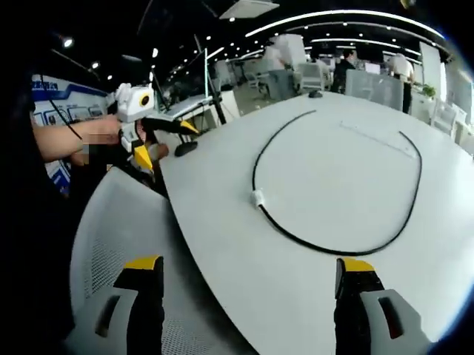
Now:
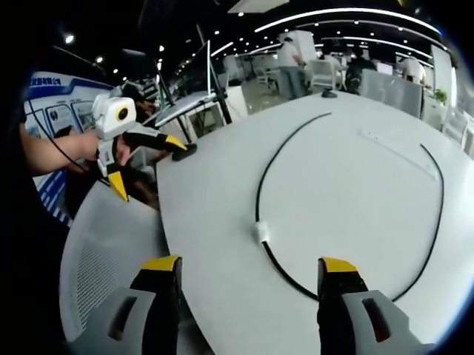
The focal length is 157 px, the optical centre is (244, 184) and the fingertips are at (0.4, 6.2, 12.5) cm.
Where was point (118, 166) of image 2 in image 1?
[142, 142]
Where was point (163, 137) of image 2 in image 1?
[177, 122]
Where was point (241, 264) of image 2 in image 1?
[242, 224]
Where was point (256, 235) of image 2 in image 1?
[253, 201]
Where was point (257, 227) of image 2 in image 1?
[254, 194]
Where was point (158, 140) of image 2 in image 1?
[173, 125]
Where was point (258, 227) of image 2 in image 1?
[254, 194]
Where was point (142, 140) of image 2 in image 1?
[159, 124]
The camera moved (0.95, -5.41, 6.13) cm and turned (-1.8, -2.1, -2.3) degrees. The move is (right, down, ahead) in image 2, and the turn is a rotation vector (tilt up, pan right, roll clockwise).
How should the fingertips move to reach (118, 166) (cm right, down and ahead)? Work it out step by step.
Match in image 1: (142, 142)
Lens distortion: too large to triangulate
Depth ≈ 18.2 cm
Right of the camera ≈ -19.1 cm
Down from the camera ≈ -2.8 cm
From the fingertips = (right, down, depth) − fingertips = (-19.1, -2.8, 18.2) − (0.4, 6.2, 12.5) = (-19.5, -9.0, 5.7) cm
Would closing now pinch that exact spot? no
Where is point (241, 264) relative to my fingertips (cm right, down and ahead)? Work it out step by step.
Match in image 1: (242, 224)
Lens distortion: too large to triangulate
Depth ≈ 20.2 cm
Right of the camera ≈ -0.4 cm
Down from the camera ≈ 11.4 cm
From the fingertips = (right, down, depth) − fingertips = (-0.4, 11.4, 20.2) − (0.4, 6.2, 12.5) = (-0.8, 5.2, 7.7) cm
Would closing now pinch that exact spot? no
